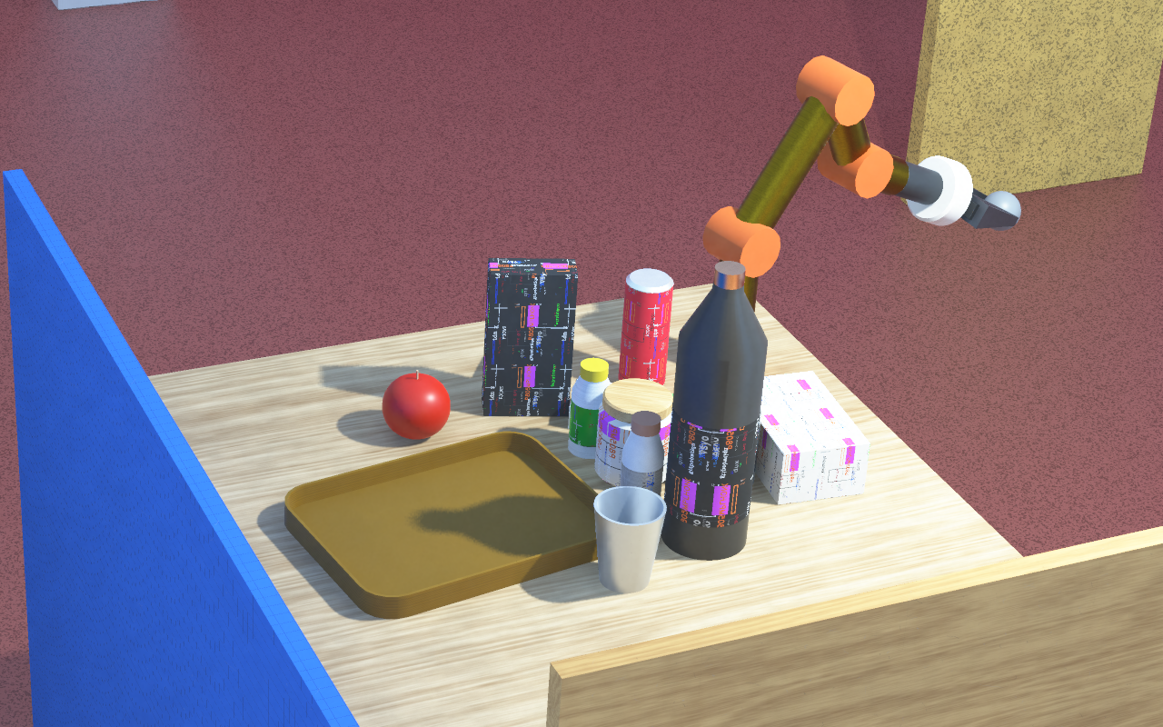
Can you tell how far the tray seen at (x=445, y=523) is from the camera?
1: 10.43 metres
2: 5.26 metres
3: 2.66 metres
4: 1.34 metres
3
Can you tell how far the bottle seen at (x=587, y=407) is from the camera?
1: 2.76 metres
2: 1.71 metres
1
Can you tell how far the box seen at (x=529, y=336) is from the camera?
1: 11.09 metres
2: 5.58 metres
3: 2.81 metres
3
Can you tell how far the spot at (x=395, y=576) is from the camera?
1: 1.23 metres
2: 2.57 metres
2
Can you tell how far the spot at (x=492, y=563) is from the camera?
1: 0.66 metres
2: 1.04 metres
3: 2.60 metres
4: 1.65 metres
3
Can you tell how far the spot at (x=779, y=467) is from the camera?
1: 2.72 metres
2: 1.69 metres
1
